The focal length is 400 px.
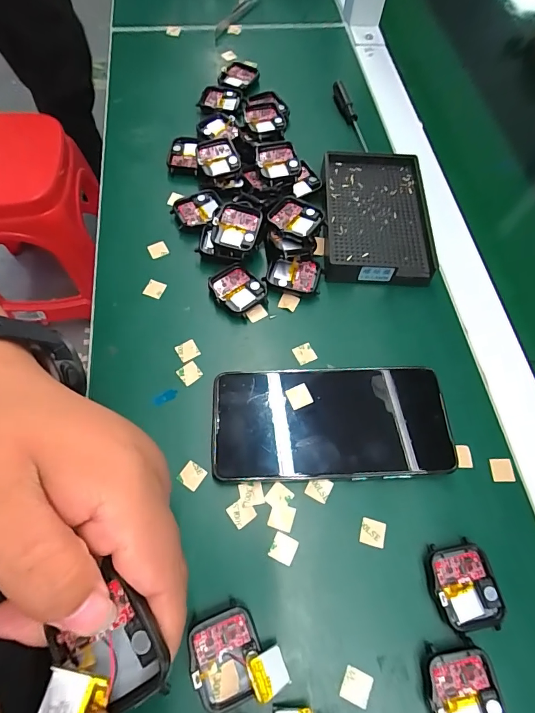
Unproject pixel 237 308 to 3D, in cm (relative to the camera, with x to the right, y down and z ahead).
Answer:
(-2.4, -3.8, 32.2)

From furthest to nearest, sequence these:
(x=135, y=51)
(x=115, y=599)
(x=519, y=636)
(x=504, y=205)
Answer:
(x=504, y=205) → (x=135, y=51) → (x=519, y=636) → (x=115, y=599)

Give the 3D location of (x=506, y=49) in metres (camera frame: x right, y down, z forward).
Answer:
(0.806, -1.036, 1.351)

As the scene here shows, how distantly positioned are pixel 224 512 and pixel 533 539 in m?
0.203

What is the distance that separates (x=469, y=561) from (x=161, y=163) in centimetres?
42.3

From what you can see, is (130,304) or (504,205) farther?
(504,205)

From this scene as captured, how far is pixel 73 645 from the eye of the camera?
0.146 meters

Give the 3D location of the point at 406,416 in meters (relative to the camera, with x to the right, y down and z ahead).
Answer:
(0.098, 0.042, 0.282)

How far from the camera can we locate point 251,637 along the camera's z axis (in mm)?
227

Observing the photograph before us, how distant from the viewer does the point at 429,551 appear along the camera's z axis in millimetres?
253

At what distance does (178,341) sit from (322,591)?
20.0 centimetres

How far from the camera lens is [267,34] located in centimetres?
52.1

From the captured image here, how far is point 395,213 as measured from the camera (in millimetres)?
365

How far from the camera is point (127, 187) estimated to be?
1.302 ft

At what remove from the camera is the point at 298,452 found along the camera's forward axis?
10.62 inches

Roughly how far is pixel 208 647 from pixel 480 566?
0.169m

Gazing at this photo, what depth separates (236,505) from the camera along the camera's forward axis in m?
0.265

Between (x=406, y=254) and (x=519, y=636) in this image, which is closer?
(x=519, y=636)

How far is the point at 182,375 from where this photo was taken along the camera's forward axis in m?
0.304

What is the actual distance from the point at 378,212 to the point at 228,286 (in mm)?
155

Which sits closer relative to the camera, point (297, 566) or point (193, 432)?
point (297, 566)

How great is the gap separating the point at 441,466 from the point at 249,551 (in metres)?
0.137

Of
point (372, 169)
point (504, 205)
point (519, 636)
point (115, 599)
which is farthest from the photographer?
point (504, 205)
